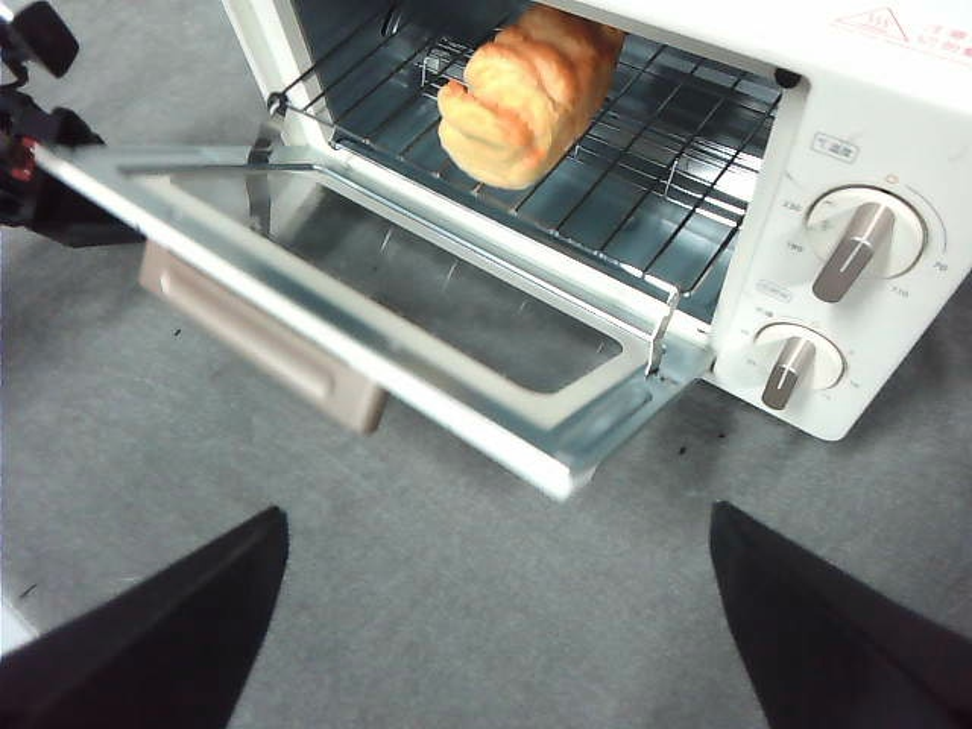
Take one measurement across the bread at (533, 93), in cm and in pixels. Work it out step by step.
True span: about 6.2 cm
Edges: (480, 45), (579, 136)
Span in pixels = sqrt((579 - 480)^2 + (136 - 45)^2) = 134 px
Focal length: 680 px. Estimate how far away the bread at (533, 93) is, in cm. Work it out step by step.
Distance = focal length * true span / span in pixels = 680 * 6.2 / 134 = 31.5 cm
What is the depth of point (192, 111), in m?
0.535
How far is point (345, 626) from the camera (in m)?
0.322
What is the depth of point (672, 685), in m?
0.298
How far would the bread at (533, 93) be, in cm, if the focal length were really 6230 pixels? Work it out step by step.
Distance = focal length * true span / span in pixels = 6230 * 6.2 / 134 = 288.3 cm
